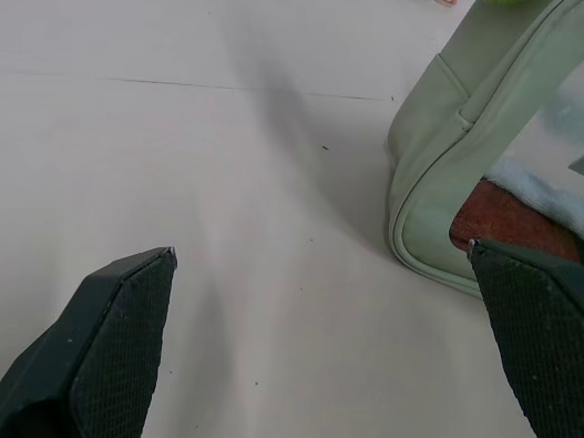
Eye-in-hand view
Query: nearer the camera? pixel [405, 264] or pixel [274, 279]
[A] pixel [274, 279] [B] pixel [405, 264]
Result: A
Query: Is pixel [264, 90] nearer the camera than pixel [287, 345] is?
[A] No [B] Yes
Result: A
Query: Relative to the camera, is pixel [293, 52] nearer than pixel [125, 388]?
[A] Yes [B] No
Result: B
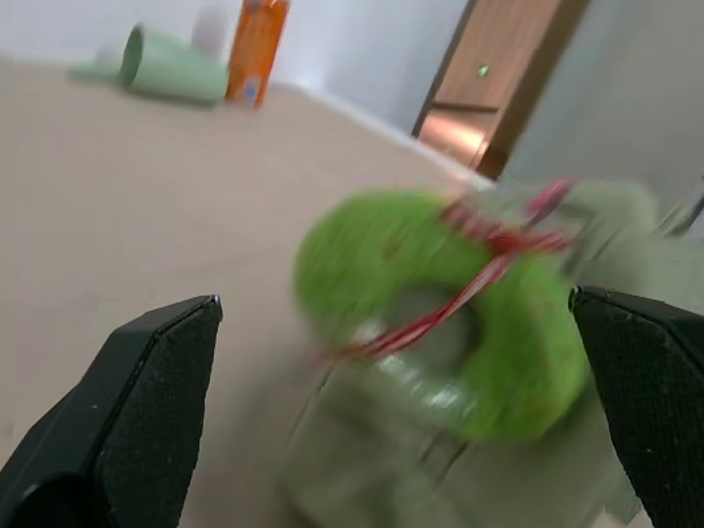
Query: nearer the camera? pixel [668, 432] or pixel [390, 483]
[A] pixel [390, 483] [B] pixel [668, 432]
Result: B
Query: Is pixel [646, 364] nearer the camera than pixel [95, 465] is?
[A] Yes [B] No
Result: B
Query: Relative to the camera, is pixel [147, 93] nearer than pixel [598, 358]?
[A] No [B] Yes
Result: A
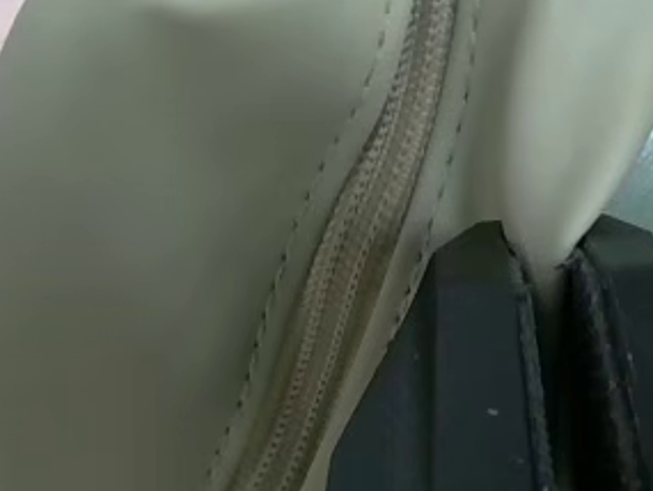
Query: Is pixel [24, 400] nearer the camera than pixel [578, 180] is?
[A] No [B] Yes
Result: A
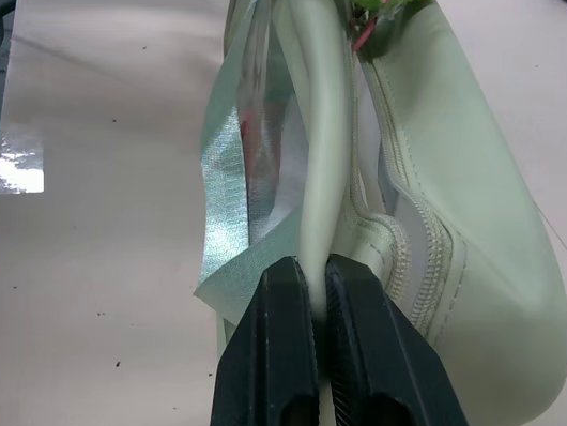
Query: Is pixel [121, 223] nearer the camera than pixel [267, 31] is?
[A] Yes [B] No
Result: B
